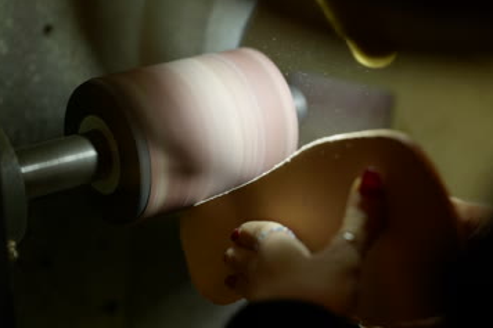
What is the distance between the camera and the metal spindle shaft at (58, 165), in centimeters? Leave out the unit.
81.8
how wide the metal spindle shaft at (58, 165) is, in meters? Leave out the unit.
0.038
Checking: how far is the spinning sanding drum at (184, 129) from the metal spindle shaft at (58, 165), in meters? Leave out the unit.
0.098
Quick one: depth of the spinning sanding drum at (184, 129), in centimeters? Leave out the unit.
81.1
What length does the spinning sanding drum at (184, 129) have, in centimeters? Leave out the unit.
15.1
